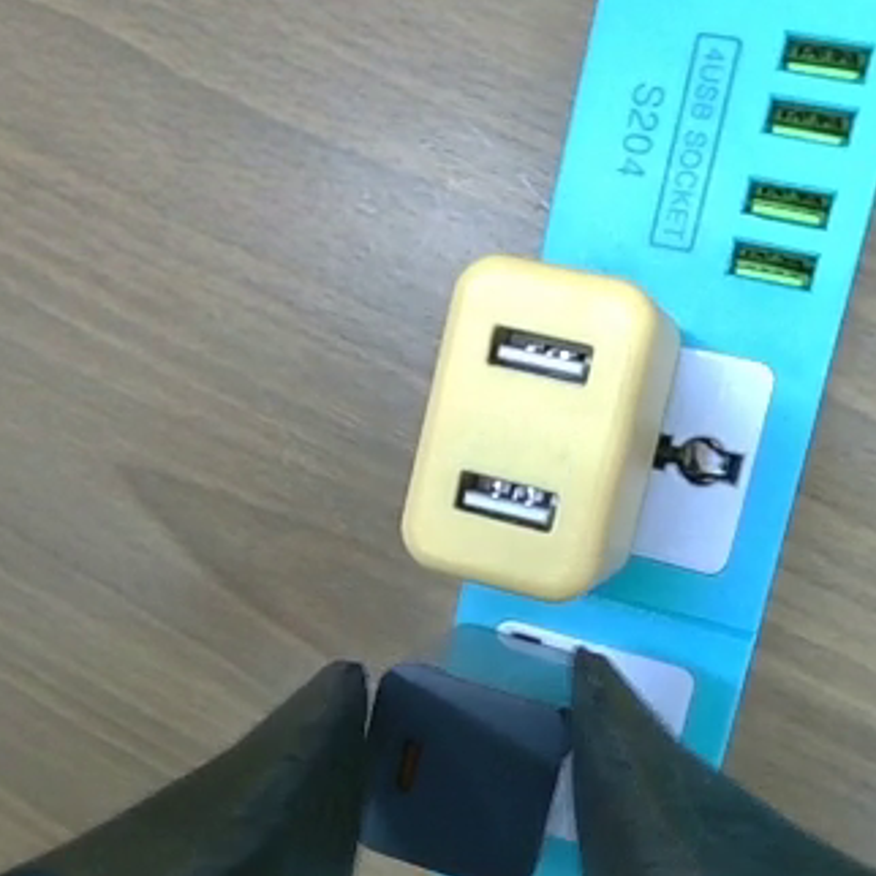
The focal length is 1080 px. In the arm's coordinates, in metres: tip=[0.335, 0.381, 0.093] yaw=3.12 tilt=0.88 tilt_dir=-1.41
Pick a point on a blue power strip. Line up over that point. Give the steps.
Blue power strip: at (746, 61)
Spot straight below the gripper: (467, 682)
Gap right in the picture ≈ 0.039 m
Gap up in the picture ≈ 0.092 m
Picture right, in the arm's axes = (cos(yaw), sin(yaw)) = (cos(3.12), sin(3.12)) = (-1.000, 0.022)
Picture up, in the arm's axes = (-sin(yaw), cos(yaw)) = (-0.022, -1.000)
Move = gap right × picture right + gap up × picture up = 0.039 × (-1.000, 0.022) + 0.092 × (-0.022, -1.000) = (-0.041, -0.091) m
Target = tip + move = (0.335, 0.381) + (-0.041, -0.091) = (0.294, 0.290) m
Distance to move = √((-0.041)² + (-0.091)²) = 0.100 m
Lined up before moving (within 0.02 m)? 0.100 ≥ 0.02, so no
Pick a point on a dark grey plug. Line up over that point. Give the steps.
Dark grey plug: at (466, 727)
Spot straight below the gripper: (467, 682)
Gap right in the picture ≈ 0.001 m
Gap up in the picture ≈ -0.006 m
Picture right, in the arm's axes = (cos(yaw), sin(yaw)) = (cos(3.12), sin(3.12)) = (-1.000, 0.022)
Picture up, in the arm's axes = (-sin(yaw), cos(yaw)) = (-0.022, -1.000)
Move = gap right × picture right + gap up × picture up = 0.001 × (-1.000, 0.022) + (-0.006) × (-0.022, -1.000) = (-0.001, 0.006) m
Target = tip + move = (0.335, 0.381) + (-0.001, 0.006) = (0.334, 0.387) m
Distance to move = √((-0.001)² + 0.006²) = 0.006 m
Lined up before moving (within 0.02 m)? 0.006 < 0.02, so yes
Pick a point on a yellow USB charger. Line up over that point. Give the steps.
Yellow USB charger: at (559, 357)
Spot straight below the gripper: (467, 682)
Gap right in the picture ≈ 0.016 m
Gap up in the picture ≈ 0.041 m
Picture right, in the arm's axes = (cos(yaw), sin(yaw)) = (cos(3.12), sin(3.12)) = (-1.000, 0.022)
Picture up, in the arm's axes = (-sin(yaw), cos(yaw)) = (-0.022, -1.000)
Move = gap right × picture right + gap up × picture up = 0.016 × (-1.000, 0.022) + 0.041 × (-0.022, -1.000) = (-0.017, -0.041) m
Target = tip + move = (0.335, 0.381) + (-0.017, -0.041) = (0.318, 0.340) m
Distance to move = √((-0.017)² + (-0.041)²) = 0.044 m
Lined up before moving (within 0.02 m)? 0.044 ≥ 0.02, so no
